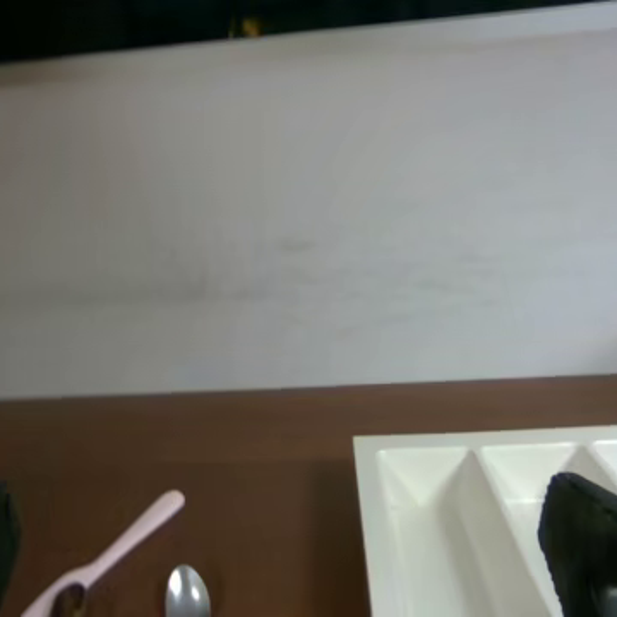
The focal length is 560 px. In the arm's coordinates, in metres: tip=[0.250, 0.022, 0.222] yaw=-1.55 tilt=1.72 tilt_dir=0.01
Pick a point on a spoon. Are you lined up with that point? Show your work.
Spoon: pixel (187, 580)
Where the gripper would land if it went straight down: below the picture
Offset right in the picture ≈ -0.072 m
Offset up in the picture ≈ 0.197 m
Picture right, in the arm's axes = (cos(yaw), sin(yaw)) = (cos(-1.55), sin(-1.55)) = (0.021, -1.000)
Picture up, in the arm's axes = (-sin(yaw), cos(yaw)) = (1.000, 0.021)
Move = offset right * picture right + offset up * picture up = -0.072 * (0.021, -1.000) + 0.197 * (1.000, 0.021) = (0.195, 0.076) m
Target = tip + move = (0.250, 0.022) + (0.195, 0.076) = (0.445, 0.098) m
Distance to move = sqrt(0.195^2 + 0.076^2) = 0.209 m
Lined up (within 0.02 m)? 0.209 >= 0.02, so no
